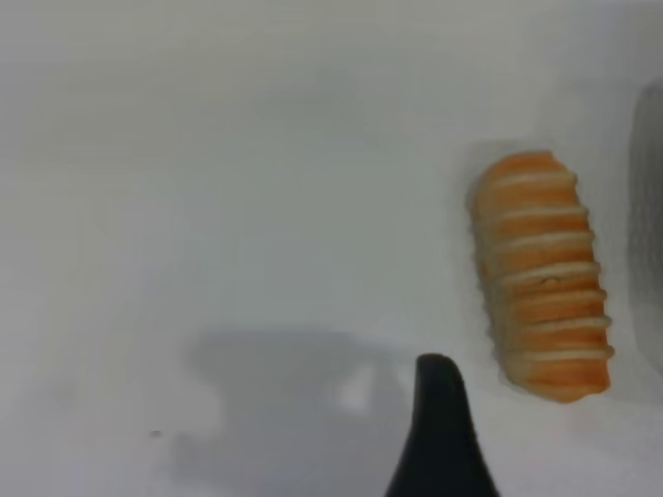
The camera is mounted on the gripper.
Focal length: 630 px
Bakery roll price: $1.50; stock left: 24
What depth does the camera see the bread located at (541,273) at (centimetres)?
36.4
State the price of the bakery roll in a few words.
$1.50
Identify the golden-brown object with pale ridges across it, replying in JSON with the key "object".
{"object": "bread"}
What is the true 3D distance from the surface at (644,279) to the bread located at (541,273) (centimetres)?
9.7
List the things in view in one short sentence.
I can see a ridged piece of bread, a dark gripper finger, part of a grey object at the right edge, and a pale surface with shadows.
What's the range from the camera to the surface at (352,344) (centimetres)?
39.1
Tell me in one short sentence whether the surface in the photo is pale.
Yes, the surface is a pale whitish grey.
